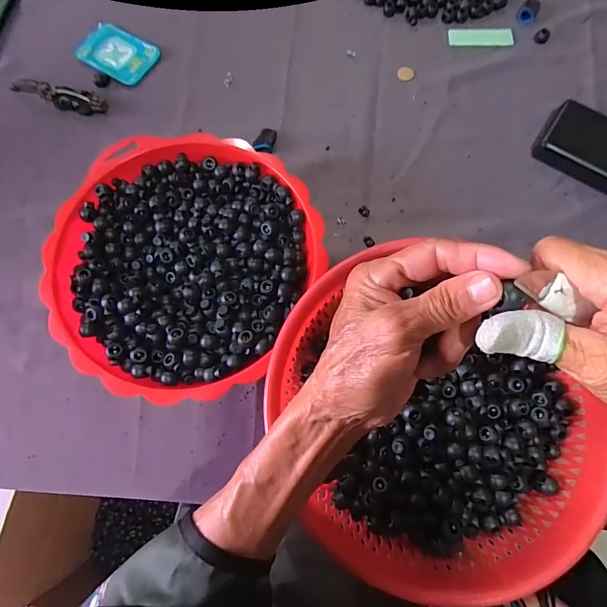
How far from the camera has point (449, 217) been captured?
1.411 feet

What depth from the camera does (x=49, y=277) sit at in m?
0.341

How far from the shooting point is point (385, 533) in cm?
31.2

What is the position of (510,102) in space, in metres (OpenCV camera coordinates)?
(0.249, -0.241, 0.467)

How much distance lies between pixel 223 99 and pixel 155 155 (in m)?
0.148

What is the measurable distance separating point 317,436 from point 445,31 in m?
0.532

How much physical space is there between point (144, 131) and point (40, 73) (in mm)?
157

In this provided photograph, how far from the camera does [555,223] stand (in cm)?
42.8

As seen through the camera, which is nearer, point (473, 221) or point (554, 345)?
point (554, 345)

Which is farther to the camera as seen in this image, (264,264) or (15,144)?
(15,144)

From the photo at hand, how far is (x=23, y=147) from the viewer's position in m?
0.451

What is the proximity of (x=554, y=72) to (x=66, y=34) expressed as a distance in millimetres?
613

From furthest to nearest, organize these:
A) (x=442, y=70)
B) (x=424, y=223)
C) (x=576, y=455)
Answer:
(x=442, y=70) > (x=424, y=223) > (x=576, y=455)

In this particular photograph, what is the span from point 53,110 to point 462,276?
51.6cm

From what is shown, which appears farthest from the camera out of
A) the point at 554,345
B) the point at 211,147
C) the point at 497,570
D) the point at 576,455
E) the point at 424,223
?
the point at 424,223

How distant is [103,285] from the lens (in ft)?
1.139

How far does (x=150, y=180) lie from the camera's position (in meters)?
0.382

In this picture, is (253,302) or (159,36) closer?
(253,302)

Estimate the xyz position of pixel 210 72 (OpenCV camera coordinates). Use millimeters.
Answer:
(-115, -286, 483)

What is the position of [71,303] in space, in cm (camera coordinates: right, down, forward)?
(-20.8, 0.0, 34.9)

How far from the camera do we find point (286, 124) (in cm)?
46.9

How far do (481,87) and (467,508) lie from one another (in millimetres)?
465

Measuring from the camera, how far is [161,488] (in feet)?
1.187
